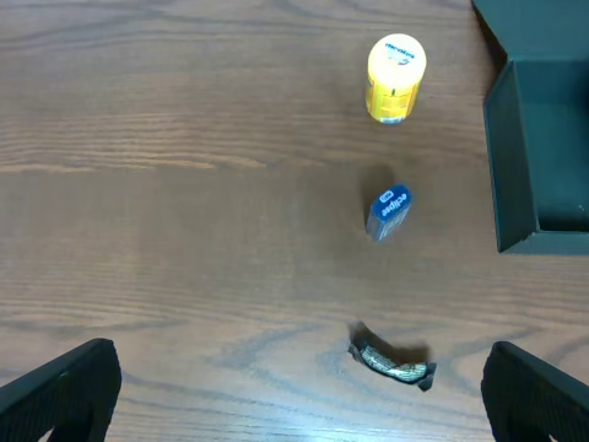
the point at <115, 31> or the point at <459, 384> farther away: the point at <115, 31>
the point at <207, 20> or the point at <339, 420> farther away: the point at <207, 20>
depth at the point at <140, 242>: 0.463 metres
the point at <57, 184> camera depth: 0.500 metres
